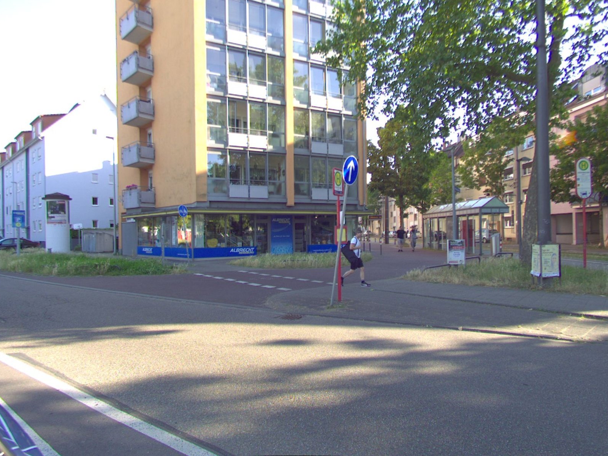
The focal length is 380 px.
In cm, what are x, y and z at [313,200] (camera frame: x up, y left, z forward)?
(161, -56, 2274)

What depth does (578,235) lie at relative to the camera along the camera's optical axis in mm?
34548

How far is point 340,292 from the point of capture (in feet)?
34.8

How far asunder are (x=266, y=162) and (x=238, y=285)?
10.9m

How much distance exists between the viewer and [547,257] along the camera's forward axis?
33.7 feet

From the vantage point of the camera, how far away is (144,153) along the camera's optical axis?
23580 millimetres

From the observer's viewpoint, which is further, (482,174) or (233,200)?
(482,174)

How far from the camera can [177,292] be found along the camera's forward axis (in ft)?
35.0

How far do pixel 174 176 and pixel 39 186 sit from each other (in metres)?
31.9

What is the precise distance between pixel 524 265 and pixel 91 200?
152 ft

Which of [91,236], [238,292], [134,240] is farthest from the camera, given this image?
[91,236]

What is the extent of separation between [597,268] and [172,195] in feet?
66.4

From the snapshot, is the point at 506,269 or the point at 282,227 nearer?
the point at 506,269

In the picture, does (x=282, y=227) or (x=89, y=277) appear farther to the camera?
(x=282, y=227)

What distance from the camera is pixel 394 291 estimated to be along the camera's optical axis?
407 inches

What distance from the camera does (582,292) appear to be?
31.7ft

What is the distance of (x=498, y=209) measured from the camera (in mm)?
20497

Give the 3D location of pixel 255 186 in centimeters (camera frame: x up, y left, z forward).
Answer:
(243, 289, 2273)

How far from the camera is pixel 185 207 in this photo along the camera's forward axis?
18.7 metres

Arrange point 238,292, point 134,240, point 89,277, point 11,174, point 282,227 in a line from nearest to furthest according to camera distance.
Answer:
point 238,292 < point 89,277 < point 282,227 < point 134,240 < point 11,174

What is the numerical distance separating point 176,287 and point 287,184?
37.2 feet

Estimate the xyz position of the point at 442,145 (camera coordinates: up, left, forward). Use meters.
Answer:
(3.35, -5.79, 15.95)

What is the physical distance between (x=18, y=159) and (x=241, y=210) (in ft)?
159
